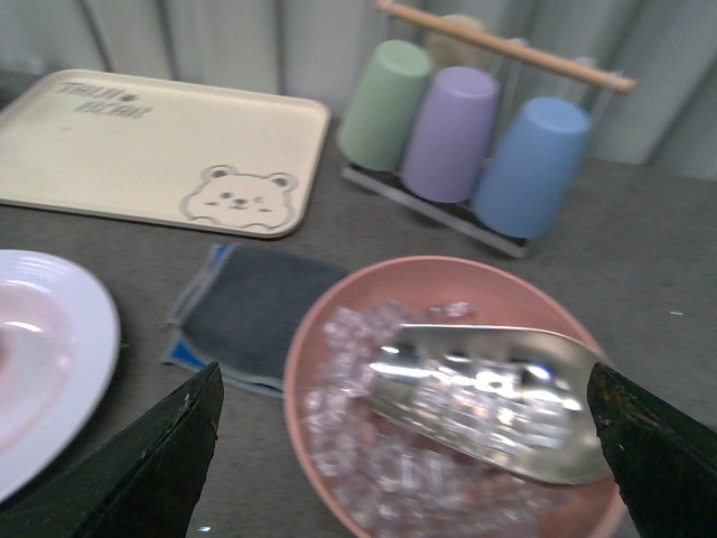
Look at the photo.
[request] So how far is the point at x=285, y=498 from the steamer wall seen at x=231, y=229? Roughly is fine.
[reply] No steamer wall in view, so I can't say.
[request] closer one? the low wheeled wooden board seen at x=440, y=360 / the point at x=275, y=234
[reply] The camera can't see the low wheeled wooden board from here.
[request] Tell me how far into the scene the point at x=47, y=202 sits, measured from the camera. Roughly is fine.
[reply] About 18 in from the camera.
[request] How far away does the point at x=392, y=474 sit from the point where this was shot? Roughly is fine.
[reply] I'd estimate 10 in.
